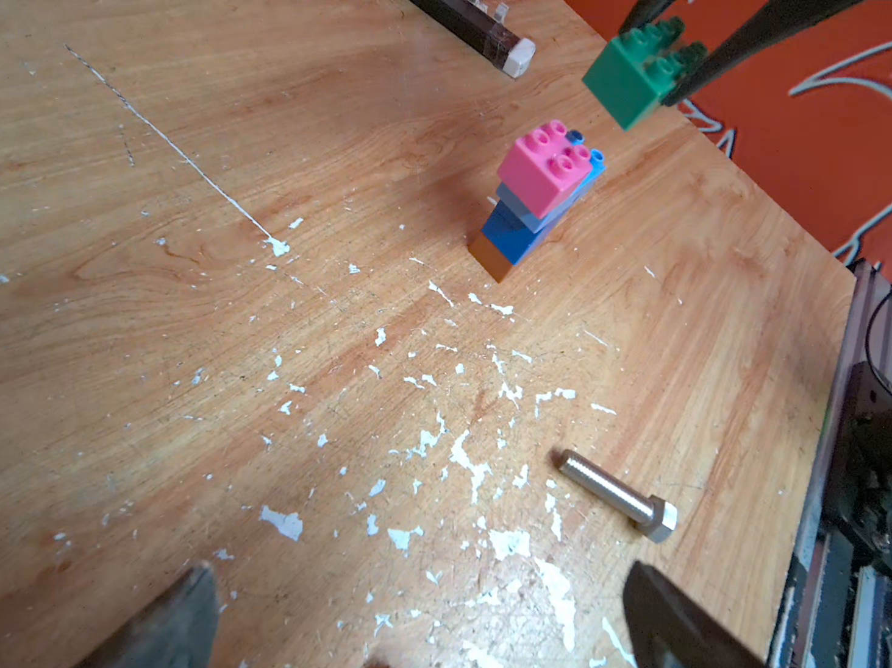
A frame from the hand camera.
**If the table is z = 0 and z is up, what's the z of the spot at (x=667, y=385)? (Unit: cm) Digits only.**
0.0

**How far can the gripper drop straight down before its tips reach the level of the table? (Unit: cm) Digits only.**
9.6

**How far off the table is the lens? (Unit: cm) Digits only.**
19.8

